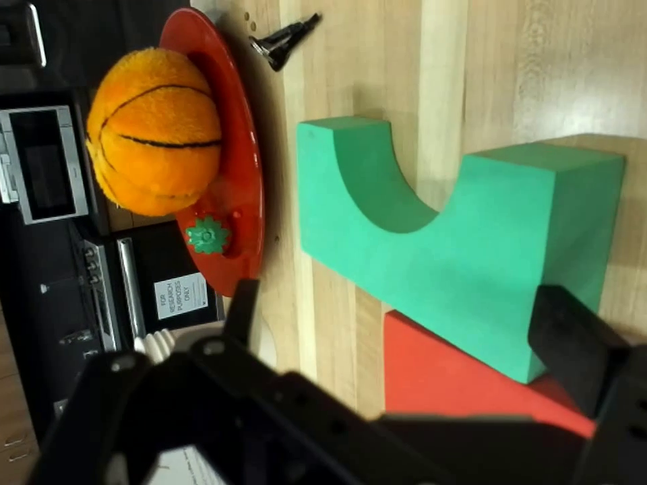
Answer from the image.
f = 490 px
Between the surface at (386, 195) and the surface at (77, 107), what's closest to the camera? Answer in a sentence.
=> Of the surface at (386, 195) and the surface at (77, 107), the lower depth value goes to the surface at (386, 195).
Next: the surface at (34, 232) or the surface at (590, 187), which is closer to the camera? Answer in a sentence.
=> Weighing the surface at (34, 232) against the surface at (590, 187) for camera distance, the nearer is the surface at (590, 187).
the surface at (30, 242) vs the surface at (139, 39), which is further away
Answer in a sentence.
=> Of the surface at (30, 242) and the surface at (139, 39), the one farther from the camera is the surface at (30, 242).
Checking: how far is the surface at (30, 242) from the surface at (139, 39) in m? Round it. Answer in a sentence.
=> A straight line from the surface at (30, 242) to the surface at (139, 39) would be 1.4 meters long.
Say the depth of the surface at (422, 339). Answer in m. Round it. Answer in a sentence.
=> The camera sees the surface at (422, 339) at a depth of 0.2 meters.
